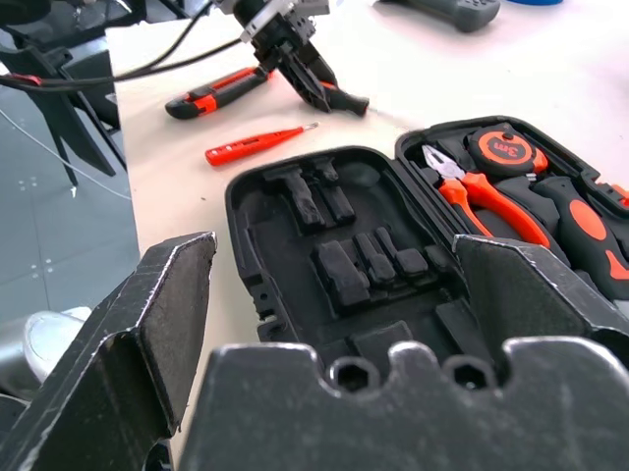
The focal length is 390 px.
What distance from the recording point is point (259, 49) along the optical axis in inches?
15.85

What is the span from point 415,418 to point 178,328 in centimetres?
4.6

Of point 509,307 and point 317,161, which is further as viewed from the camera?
point 317,161

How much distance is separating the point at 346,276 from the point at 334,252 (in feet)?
0.066

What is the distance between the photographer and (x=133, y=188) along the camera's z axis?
356 millimetres

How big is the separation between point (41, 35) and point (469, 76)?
1.052 m

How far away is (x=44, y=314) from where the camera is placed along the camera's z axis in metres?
0.362

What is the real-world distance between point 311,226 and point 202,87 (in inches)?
9.61

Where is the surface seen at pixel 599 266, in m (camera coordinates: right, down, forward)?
(0.192, 0.023, 0.258)

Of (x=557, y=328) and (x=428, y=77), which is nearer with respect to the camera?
(x=557, y=328)

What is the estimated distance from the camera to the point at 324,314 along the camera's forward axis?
25.6cm

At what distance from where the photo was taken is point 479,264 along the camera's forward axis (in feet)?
0.294

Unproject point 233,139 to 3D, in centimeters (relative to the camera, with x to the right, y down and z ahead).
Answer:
(-7.9, -9.6, 40.2)

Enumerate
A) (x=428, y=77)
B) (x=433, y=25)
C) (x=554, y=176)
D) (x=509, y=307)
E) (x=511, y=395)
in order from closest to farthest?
(x=511, y=395)
(x=509, y=307)
(x=554, y=176)
(x=428, y=77)
(x=433, y=25)

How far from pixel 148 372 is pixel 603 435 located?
6.0 centimetres

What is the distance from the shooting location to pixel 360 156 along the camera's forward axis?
0.339 metres

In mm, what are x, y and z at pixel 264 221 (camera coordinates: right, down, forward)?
(-36, -9, 309)

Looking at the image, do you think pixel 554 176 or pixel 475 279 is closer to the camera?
pixel 475 279

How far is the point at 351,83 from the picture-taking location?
0.477 metres

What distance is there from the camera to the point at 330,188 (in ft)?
1.058

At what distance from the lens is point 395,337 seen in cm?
23.1

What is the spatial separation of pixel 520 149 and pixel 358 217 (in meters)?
0.159

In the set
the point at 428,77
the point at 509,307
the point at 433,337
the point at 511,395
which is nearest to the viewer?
the point at 511,395
